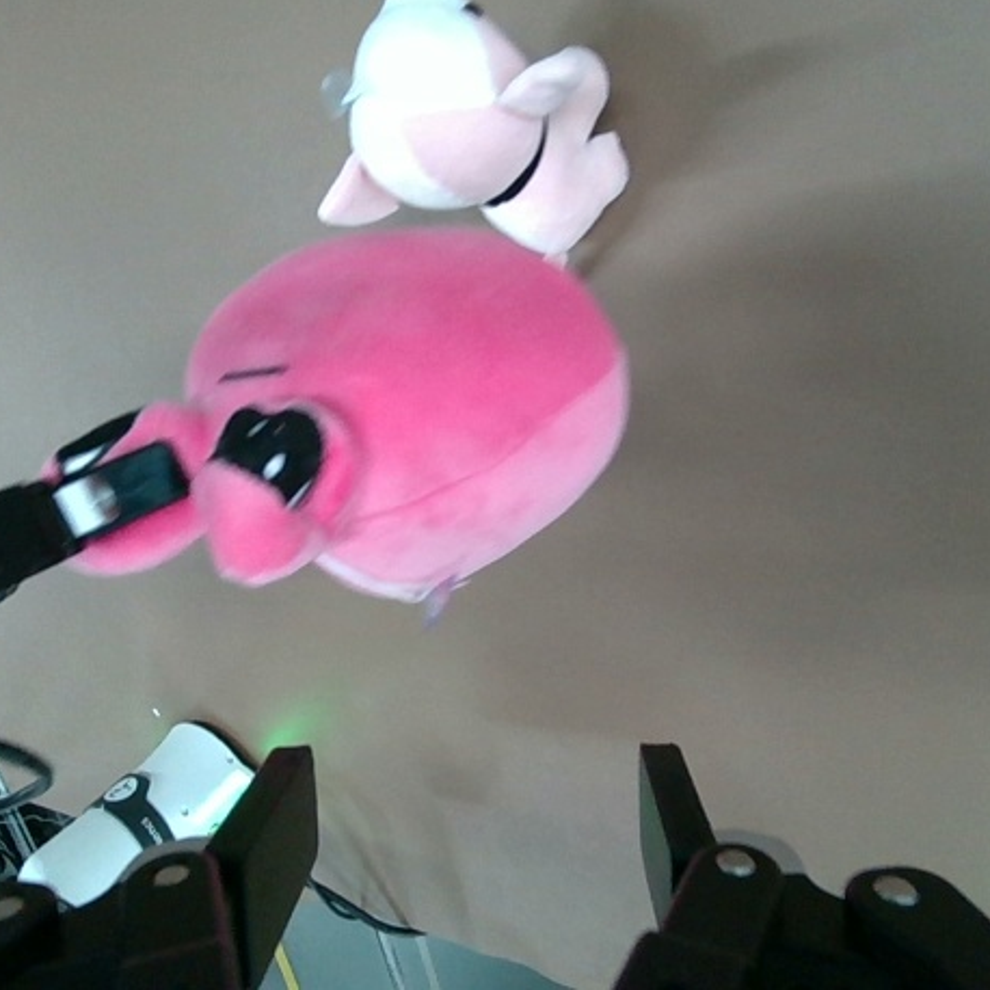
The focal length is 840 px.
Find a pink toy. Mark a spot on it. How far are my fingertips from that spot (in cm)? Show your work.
Where the fingertips would meet: pixel (475, 779), depth ≈ 16.4 cm
Pink toy: pixel (407, 396), depth ≈ 29.2 cm
Ahead = object depth − fingertip depth = 29.2 − 16.4 = 12.8 cm
Right of the fingertips ≈ -3.2 cm
Down from the fingertips ≈ -8.7 cm
Straight-line distance = √(ahead² + right² + down²) = √(12.8² + (-3.2)² + (-8.7)²) = 15.8 cm
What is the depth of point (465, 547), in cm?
32.3
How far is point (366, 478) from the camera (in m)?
0.283
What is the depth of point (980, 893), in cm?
63.2
